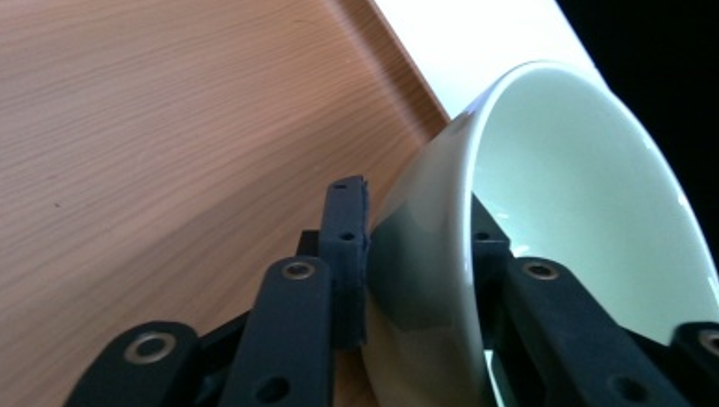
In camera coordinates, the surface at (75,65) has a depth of 10.2cm.
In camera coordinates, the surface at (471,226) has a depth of 8.0cm.
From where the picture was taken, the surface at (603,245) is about 14.2cm away.
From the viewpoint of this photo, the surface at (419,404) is 7.9cm away.
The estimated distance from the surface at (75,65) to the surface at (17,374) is 7.2cm.
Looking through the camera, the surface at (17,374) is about 8.2cm away.
